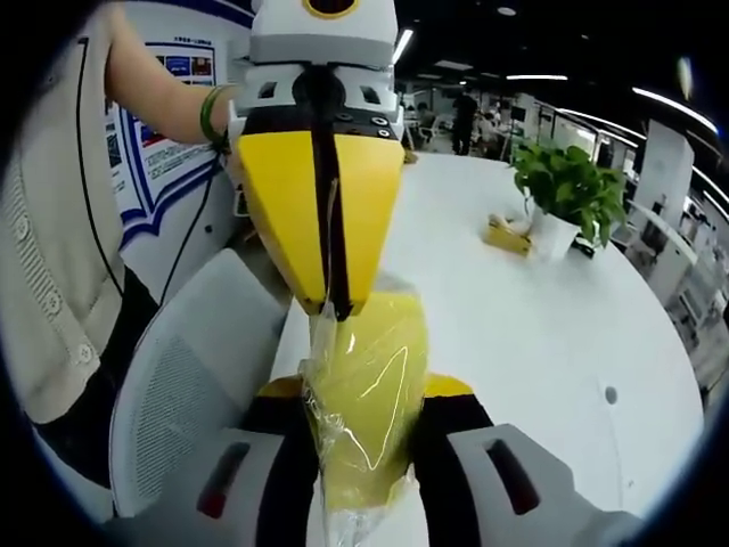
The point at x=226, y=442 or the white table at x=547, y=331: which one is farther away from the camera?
I'd go with the white table at x=547, y=331.

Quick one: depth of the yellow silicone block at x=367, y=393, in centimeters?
Approximately 7.3 centimeters.

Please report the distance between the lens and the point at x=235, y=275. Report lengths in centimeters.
That's 33.8 centimeters.

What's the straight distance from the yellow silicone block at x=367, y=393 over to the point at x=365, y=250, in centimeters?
It comes to 4.7 centimeters.

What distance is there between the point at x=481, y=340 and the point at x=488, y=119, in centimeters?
That's roughly 585.0 centimeters.

